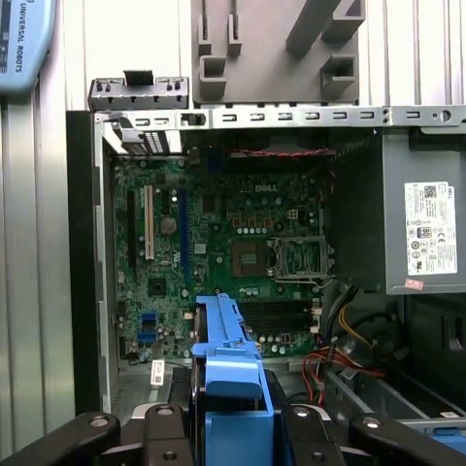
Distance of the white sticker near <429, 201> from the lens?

32.0 cm

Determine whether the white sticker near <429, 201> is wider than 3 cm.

Yes

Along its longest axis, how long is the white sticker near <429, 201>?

7.7 cm

